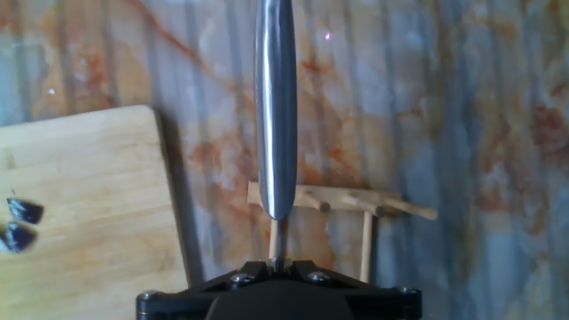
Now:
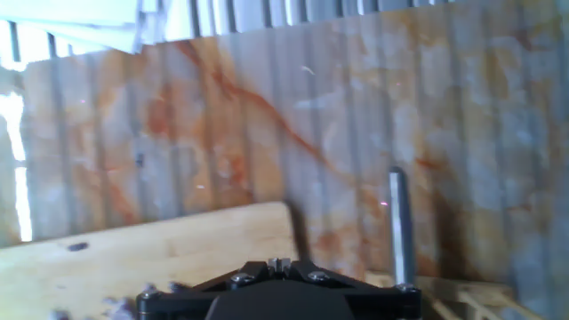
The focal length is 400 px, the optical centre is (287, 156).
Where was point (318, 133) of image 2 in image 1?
[192, 31]
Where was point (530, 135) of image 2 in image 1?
[419, 37]
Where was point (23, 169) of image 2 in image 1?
out of view
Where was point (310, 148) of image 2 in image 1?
[184, 48]
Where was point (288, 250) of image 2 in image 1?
[154, 159]
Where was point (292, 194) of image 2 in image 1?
[162, 99]
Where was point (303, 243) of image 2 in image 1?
[175, 153]
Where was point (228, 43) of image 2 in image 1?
out of view
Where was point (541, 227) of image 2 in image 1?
[433, 134]
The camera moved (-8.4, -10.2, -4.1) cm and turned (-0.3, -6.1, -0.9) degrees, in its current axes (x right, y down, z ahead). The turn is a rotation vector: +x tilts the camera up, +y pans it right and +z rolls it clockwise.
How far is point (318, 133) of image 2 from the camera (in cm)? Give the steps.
In image 1: (192, 31)
Lens distortion: small
With the camera's turn undone = (192, 31) rotated by (0.3, 6.1, 0.9) degrees = (238, 30)
Parallax in y = 30 − 133 = -103 px
Pixels from centre = 30 − 156 = -126 px
Depth = (focal length × move down − pixels from centre × move ahead) ÷ parallax = (400 × (-10.2) − (-126) × (-4.1)) ÷ (-103) = (-4080 − 516.6) ÷ (-103) = -4596.6 ÷ (-103) = 44.6 cm
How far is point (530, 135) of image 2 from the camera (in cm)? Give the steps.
In image 1: (419, 37)
Lens distortion: small
With the camera's turn undone = (419, 37) rotated by (0.3, 6.1, 0.9) degrees = (470, 32)
Parallax in y = 32 − 135 = -103 px
Pixels from centre = 32 − 156 = -124 px
Depth = (focal length × move down − pixels from centre × move ahead) ÷ parallax = (400 × (-10.2) − (-124) × (-4.1)) ÷ (-103) = (-4080 − 508.4) ÷ (-103) = -4588.4 ÷ (-103) = 44.5 cm
